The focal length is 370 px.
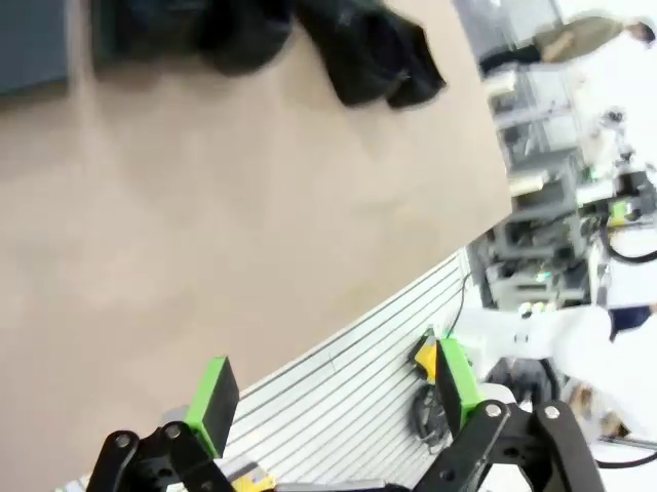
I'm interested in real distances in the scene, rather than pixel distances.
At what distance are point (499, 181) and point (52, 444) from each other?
1.001 meters

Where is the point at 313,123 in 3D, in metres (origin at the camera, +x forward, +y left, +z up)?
(0.492, 0.022, 0.177)

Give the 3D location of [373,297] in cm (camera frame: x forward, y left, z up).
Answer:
(55.4, -6.5, -6.8)

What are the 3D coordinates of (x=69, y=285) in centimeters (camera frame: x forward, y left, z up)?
(29.3, 24.7, -3.2)

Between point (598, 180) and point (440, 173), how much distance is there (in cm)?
239.5

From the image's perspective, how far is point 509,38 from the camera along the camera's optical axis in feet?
10.567

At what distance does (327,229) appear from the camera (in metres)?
0.501

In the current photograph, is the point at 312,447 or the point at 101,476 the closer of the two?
the point at 101,476

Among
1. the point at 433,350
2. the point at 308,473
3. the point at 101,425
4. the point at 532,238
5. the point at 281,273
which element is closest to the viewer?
the point at 101,425

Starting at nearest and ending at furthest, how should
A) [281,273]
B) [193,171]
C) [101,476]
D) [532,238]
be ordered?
[101,476], [193,171], [281,273], [532,238]

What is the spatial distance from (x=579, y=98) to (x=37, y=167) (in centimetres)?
244.8

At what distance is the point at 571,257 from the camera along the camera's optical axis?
222.3 cm

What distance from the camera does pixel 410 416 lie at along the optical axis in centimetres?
81.7

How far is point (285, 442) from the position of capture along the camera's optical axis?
598mm

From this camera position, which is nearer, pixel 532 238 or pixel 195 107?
pixel 195 107

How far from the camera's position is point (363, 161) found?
0.551m

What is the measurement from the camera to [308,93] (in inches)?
19.19

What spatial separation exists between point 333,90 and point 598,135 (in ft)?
8.391

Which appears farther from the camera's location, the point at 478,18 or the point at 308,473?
the point at 478,18

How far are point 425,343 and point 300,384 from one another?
0.329 m

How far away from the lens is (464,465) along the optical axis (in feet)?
0.241

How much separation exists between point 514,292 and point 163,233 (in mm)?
2861

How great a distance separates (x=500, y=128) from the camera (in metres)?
2.413
